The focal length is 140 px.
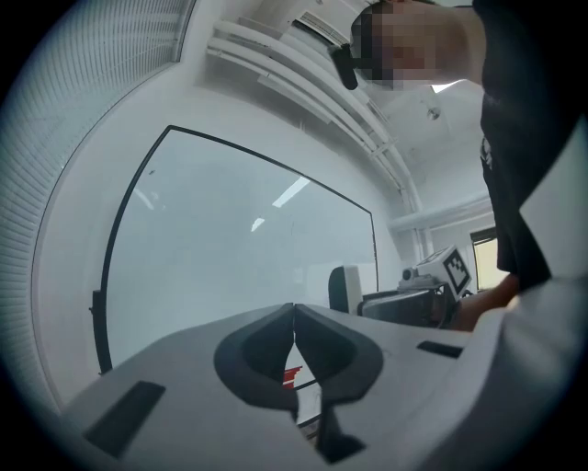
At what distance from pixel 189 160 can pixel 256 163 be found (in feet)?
0.83

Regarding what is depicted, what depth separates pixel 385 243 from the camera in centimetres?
166.3

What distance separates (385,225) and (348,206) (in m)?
1.41

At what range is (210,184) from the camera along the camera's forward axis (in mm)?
402

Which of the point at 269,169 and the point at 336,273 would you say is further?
the point at 269,169

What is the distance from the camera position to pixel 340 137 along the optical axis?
5.594 ft

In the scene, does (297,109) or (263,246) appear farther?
(297,109)

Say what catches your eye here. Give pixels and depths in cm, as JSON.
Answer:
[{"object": "whiteboard", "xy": [238, 238], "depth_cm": 41.4}]

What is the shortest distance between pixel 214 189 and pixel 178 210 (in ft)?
0.43

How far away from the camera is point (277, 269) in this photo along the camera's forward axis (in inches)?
18.00

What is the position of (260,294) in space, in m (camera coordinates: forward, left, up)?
(0.405, 0.105, -0.185)

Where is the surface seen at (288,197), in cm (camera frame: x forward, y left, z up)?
(56.2, 2.6, 15.8)

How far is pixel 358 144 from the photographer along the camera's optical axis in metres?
1.80

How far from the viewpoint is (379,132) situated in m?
1.21

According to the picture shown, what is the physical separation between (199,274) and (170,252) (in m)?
0.10

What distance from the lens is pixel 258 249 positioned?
0.44 meters

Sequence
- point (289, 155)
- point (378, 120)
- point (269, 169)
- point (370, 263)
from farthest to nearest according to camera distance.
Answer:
point (378, 120) → point (289, 155) → point (370, 263) → point (269, 169)

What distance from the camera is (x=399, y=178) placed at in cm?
183.3
